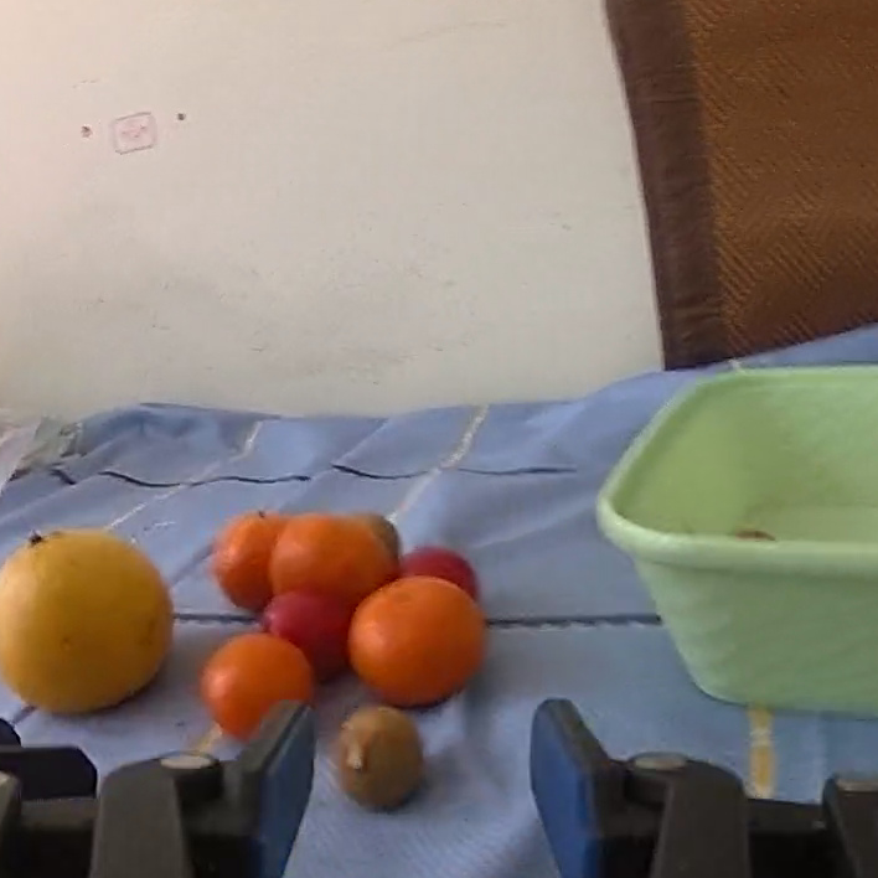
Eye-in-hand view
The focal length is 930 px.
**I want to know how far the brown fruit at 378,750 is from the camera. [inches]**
Roughly 8.3 in from the viewpoint.

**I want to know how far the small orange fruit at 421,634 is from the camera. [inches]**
Roughly 9.8 in from the viewpoint.

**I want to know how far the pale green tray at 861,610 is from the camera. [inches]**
Roughly 7.7 in from the viewpoint.

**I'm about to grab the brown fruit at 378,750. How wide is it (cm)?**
Around 2.1 cm, I'd say.

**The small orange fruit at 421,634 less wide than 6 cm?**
Yes

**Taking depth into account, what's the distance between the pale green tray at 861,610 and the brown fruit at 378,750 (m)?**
That's roughly 0.117 m.

